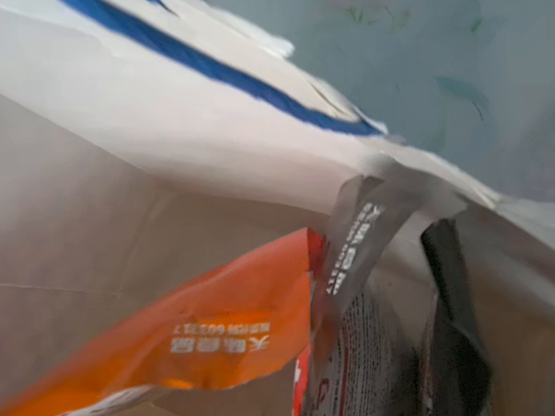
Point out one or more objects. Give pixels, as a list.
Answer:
- orange packet [196, 352]

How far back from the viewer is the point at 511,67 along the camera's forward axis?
15.20 inches

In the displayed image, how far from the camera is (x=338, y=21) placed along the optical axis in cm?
44.6

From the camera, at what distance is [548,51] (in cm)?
37.9

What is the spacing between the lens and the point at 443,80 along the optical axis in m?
0.403

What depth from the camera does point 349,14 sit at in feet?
1.459

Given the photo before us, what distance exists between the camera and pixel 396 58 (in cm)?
42.1

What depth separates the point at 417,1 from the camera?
428 mm

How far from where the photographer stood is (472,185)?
97 millimetres
